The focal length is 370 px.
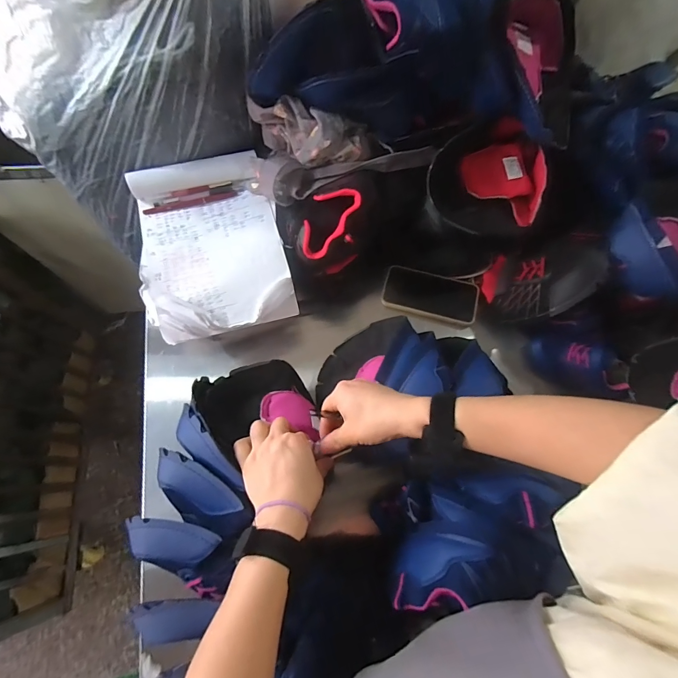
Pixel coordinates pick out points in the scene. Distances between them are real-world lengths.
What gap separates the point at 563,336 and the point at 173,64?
0.661 m

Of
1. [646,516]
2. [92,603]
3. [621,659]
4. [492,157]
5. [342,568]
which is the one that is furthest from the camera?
[92,603]

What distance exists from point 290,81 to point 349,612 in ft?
2.084

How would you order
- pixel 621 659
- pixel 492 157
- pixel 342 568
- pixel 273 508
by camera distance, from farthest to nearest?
pixel 492 157 → pixel 342 568 → pixel 273 508 → pixel 621 659

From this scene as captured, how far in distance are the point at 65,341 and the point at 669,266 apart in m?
1.352

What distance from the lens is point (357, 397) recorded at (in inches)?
14.06

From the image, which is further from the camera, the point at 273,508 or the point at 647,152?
the point at 647,152

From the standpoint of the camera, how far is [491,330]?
614 millimetres

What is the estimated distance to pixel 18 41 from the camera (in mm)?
479

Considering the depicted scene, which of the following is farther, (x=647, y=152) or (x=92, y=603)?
(x=92, y=603)

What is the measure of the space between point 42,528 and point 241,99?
1097mm

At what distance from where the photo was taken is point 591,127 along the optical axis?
1.799 ft

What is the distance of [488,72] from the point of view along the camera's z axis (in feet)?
1.537

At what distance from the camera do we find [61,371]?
41.25 inches

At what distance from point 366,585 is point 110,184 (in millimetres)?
656

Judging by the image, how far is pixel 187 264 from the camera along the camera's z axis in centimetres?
54.5

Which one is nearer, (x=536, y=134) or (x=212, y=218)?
(x=536, y=134)

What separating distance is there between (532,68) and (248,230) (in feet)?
1.561

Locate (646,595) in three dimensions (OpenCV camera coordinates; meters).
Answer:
(0.188, 0.157, 0.211)

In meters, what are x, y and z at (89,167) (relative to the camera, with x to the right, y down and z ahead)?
(-0.367, -0.252, 0.561)

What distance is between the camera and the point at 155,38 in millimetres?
451

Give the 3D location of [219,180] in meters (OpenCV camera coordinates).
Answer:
(-0.185, -0.247, 0.588)

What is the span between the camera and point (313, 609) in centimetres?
34.3
